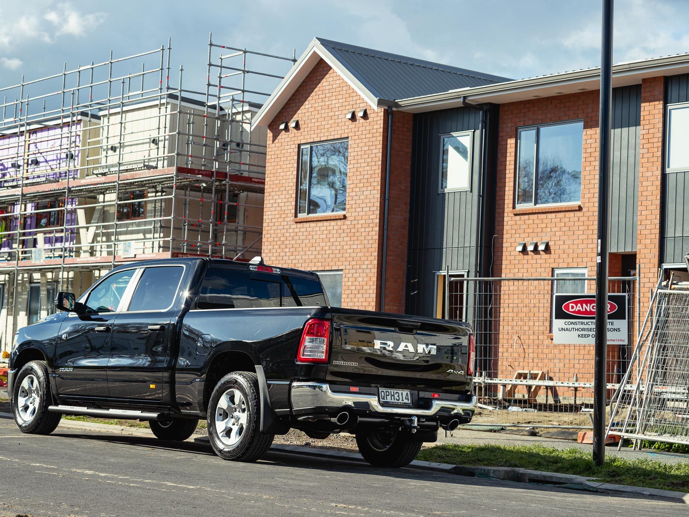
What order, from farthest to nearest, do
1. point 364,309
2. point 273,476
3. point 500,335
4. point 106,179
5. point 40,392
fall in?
point 106,179
point 364,309
point 500,335
point 40,392
point 273,476

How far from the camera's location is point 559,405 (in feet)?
52.9

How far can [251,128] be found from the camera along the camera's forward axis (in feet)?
81.0

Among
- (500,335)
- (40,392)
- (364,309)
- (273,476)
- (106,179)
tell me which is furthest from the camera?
(106,179)

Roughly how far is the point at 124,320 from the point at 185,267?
94 cm

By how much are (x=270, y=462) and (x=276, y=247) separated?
13912 millimetres

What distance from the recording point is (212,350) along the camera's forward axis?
398 inches

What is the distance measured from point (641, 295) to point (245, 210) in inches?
554

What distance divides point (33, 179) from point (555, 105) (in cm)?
1880

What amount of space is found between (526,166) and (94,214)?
14801 mm

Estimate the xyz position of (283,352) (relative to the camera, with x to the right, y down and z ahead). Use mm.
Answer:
(-552, 859, 9412)

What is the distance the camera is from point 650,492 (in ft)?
31.5

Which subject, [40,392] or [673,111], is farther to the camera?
[673,111]

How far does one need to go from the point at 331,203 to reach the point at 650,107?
294 inches

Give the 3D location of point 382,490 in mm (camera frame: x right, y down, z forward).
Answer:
(311, 1901, 8470)

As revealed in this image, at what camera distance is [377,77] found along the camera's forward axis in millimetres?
23097

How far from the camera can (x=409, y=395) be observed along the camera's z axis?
9690 mm

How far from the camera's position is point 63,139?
31.4 metres

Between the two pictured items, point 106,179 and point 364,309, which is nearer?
point 364,309

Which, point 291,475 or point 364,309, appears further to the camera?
point 364,309

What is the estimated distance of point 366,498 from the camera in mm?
7872

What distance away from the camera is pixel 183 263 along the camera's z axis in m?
11.1

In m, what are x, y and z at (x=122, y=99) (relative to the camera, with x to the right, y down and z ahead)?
(-6.21, -4.46, 28.93)
